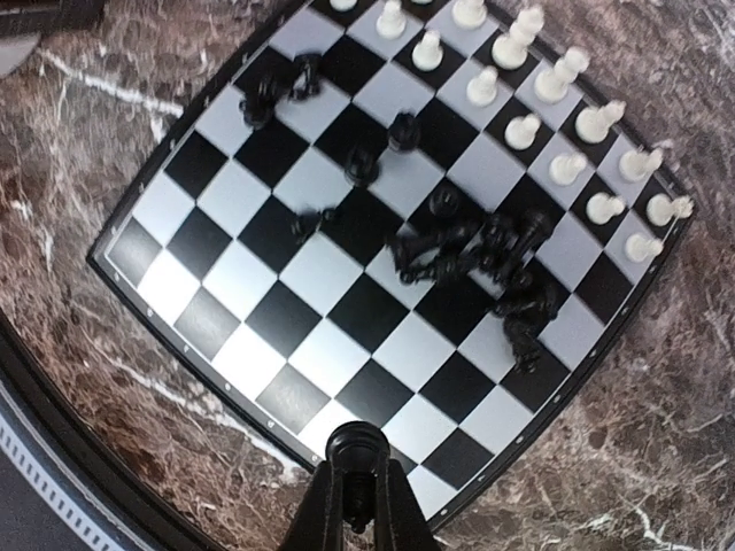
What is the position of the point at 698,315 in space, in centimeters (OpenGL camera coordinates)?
(24.1, -2.7, -20.4)

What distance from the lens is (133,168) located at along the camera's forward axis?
221 mm

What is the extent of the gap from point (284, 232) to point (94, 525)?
29.9 cm

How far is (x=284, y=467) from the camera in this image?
0.23 meters

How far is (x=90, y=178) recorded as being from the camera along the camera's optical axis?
223mm

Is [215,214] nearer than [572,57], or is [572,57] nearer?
[572,57]

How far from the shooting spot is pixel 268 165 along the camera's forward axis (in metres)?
0.20

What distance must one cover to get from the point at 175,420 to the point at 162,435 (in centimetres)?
1.8

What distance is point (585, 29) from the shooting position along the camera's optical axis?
19.9cm

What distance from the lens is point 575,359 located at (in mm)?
196

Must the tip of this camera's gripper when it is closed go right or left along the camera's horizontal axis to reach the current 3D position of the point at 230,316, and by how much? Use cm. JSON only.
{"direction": "left", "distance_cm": 6.9}

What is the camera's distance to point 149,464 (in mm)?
232

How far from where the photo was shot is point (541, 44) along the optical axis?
0.609ft

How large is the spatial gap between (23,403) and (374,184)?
0.33 metres

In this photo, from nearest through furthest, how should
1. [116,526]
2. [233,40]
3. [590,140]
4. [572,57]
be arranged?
[572,57] < [590,140] < [233,40] < [116,526]

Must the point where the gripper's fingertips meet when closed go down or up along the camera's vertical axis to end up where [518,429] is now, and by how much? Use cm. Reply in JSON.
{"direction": "down", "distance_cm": 3.5}

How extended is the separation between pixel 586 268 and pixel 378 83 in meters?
0.15

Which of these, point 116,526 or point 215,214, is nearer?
point 215,214

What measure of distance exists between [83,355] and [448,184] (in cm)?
26.5

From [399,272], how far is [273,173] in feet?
0.27

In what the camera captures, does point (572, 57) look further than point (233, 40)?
No

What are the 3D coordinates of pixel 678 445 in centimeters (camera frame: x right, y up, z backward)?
(24.3, -12.8, -21.0)

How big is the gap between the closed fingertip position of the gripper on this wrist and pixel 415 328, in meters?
0.11

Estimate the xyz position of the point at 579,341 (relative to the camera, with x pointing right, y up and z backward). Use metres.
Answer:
(0.124, -0.036, -0.195)

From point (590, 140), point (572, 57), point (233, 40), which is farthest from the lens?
point (233, 40)

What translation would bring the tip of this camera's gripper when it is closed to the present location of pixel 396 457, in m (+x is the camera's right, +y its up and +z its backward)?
(0.022, -0.049, -0.110)

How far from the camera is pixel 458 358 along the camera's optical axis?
0.20 meters
